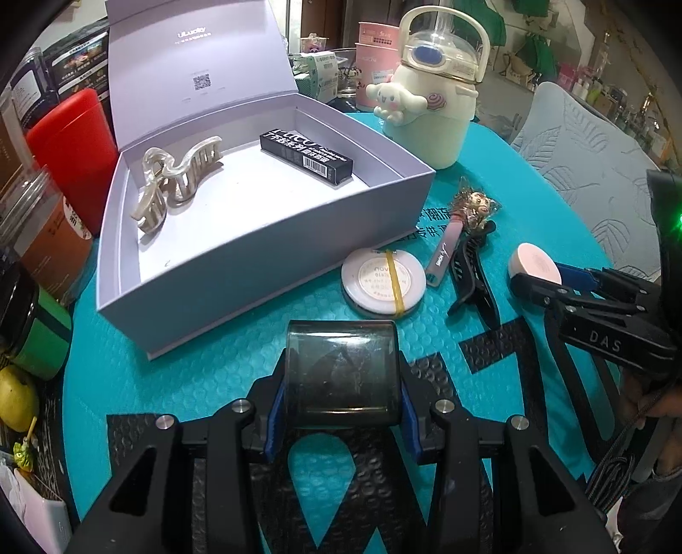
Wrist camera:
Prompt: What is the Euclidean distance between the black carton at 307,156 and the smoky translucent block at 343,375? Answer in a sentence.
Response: A straight line from the black carton at 307,156 to the smoky translucent block at 343,375 would be 20.7 cm long.

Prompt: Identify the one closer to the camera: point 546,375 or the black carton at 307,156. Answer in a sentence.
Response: For point 546,375 versus the black carton at 307,156, closer to the camera is point 546,375.

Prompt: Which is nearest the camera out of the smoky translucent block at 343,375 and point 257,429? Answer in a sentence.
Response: Of point 257,429 and the smoky translucent block at 343,375, the one nearer the lens is point 257,429.

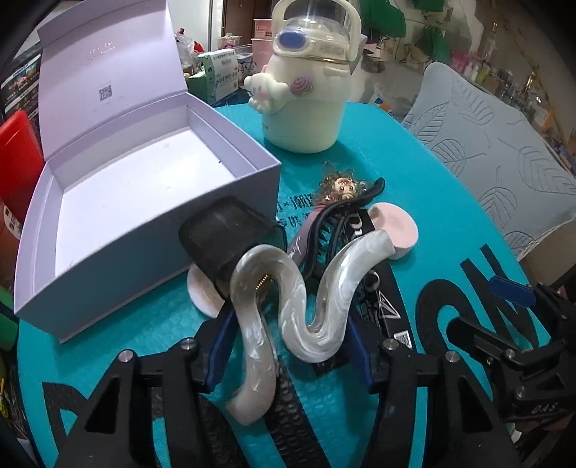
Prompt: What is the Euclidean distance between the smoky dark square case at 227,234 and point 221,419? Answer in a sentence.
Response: A straight line from the smoky dark square case at 227,234 to point 221,419 would be 10.8 cm long.

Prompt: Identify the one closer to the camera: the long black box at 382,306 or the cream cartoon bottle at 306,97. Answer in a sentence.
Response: For the long black box at 382,306 versus the cream cartoon bottle at 306,97, closer to the camera is the long black box.

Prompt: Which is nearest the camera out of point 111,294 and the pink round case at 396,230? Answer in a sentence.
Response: Of the pink round case at 396,230 and point 111,294, the one nearer the lens is point 111,294.

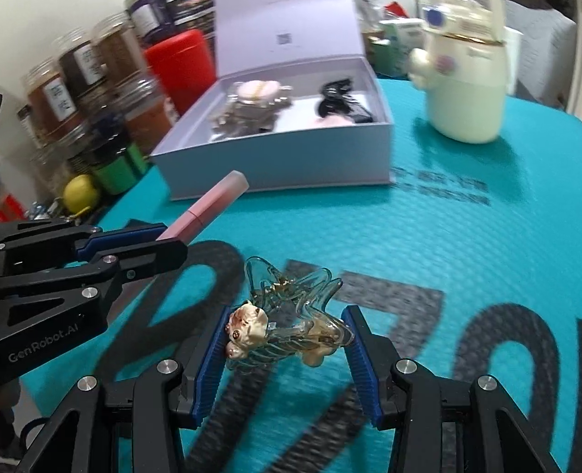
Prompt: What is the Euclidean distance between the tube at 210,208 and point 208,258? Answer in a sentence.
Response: A straight line from the tube at 210,208 to point 208,258 would be 6.0 cm long.

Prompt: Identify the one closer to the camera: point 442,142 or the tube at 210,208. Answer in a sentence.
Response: For point 442,142 versus the tube at 210,208, closer to the camera is the tube at 210,208.

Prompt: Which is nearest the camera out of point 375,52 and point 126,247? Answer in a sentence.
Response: Of point 126,247 and point 375,52, the one nearer the lens is point 126,247.

